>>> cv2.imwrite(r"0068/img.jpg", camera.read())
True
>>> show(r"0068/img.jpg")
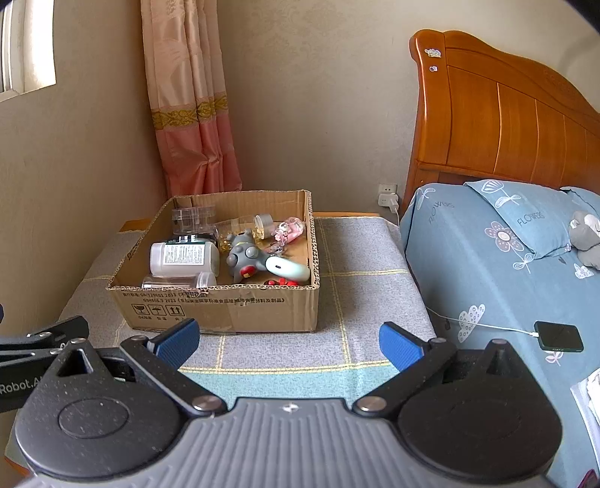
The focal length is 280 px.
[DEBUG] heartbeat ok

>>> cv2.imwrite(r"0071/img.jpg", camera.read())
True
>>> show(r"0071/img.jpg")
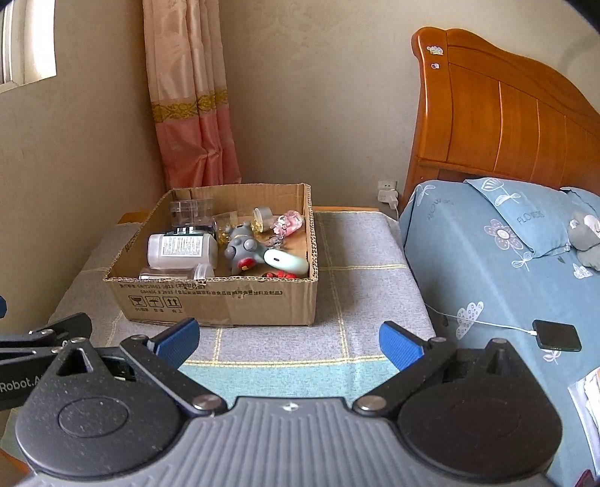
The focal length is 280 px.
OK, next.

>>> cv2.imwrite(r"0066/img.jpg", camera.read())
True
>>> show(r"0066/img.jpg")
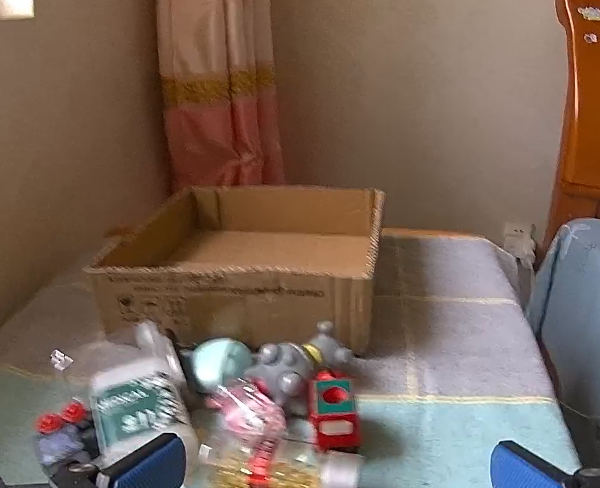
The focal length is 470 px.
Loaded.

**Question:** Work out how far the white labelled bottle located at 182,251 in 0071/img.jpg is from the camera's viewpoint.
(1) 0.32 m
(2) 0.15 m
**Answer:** 1

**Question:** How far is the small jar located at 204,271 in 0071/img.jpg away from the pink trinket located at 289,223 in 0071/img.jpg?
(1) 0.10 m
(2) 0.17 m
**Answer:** 2

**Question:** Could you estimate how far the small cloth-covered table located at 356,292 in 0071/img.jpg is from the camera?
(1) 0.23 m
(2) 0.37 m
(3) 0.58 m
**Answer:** 2

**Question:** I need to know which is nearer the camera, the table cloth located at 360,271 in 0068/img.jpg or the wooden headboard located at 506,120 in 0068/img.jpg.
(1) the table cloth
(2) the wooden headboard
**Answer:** 1

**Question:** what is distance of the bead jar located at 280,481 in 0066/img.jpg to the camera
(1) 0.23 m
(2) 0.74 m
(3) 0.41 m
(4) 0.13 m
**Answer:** 1

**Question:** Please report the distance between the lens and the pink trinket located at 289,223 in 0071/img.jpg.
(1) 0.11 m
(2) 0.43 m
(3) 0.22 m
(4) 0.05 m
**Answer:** 2

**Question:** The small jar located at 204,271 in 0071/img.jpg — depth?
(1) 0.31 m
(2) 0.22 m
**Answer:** 1

